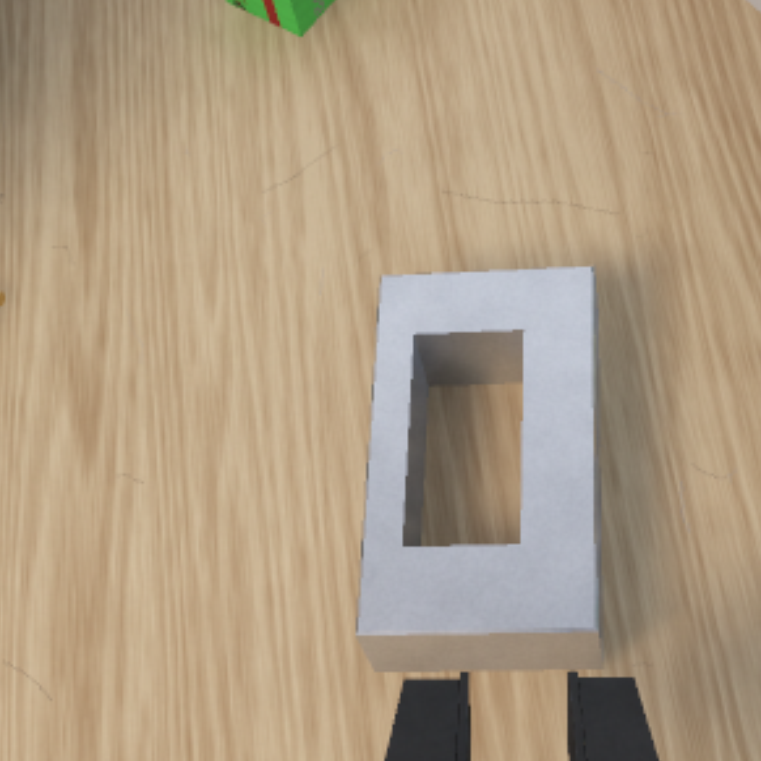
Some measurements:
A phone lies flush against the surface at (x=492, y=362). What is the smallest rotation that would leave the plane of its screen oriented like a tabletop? 90 degrees
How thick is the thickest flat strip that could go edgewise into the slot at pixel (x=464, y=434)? 0.02 meters
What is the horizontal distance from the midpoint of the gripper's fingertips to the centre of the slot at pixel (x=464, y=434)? 0.05 meters
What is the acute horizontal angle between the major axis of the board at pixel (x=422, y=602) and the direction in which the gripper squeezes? 88 degrees
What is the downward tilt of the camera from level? 58 degrees
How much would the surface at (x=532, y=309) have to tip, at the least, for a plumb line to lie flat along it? 90 degrees
